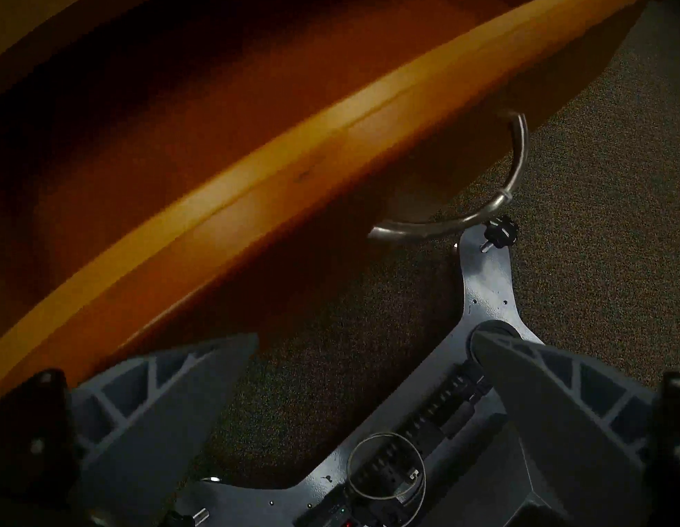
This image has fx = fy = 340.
(1) Of the two, point x=531, y=147 and point x=168, y=290, which is closest to the camera?
Solution: point x=168, y=290
(2) Of the two, point x=487, y=444 and point x=560, y=184, which is closest to the camera?
Solution: point x=487, y=444
(3) Of the two, point x=646, y=184 and point x=112, y=280, which is closest to the camera?
Solution: point x=112, y=280
